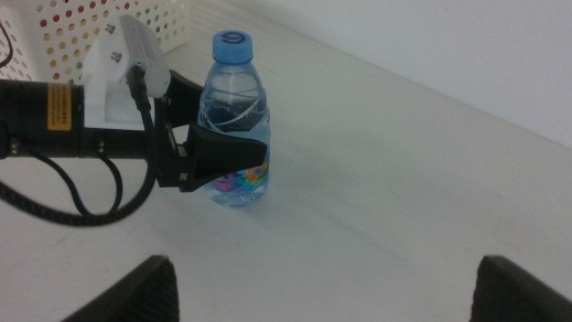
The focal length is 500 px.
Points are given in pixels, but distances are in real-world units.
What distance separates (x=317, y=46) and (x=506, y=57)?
0.880 feet

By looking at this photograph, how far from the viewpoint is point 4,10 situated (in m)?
0.48

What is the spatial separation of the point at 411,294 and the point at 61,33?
43.7 centimetres

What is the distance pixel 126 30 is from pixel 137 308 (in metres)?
0.28

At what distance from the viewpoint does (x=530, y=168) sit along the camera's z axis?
54.0cm

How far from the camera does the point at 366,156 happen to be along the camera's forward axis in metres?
0.54

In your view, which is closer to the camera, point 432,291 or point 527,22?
point 432,291

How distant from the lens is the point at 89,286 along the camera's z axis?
0.39m

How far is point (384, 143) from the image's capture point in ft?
1.83

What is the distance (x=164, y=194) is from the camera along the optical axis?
47.4cm

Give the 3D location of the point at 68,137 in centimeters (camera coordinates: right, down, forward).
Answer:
(-15.0, -1.6, 34.8)

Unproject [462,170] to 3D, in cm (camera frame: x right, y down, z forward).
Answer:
(18.8, 1.0, 53.0)

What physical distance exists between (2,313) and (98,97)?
0.18 m

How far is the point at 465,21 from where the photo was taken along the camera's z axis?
0.58 m

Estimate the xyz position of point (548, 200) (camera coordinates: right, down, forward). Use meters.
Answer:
(0.265, 0.040, 0.501)

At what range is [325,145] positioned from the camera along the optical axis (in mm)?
551

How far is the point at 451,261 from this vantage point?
1.415 feet

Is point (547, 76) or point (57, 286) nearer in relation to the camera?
point (57, 286)

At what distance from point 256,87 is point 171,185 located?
10.2cm

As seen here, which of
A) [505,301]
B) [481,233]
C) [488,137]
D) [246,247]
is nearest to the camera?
[505,301]

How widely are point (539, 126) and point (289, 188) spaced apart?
31.8 cm

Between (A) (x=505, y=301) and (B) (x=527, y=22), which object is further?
(B) (x=527, y=22)

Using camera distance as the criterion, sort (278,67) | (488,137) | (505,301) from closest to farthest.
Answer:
1. (505,301)
2. (488,137)
3. (278,67)
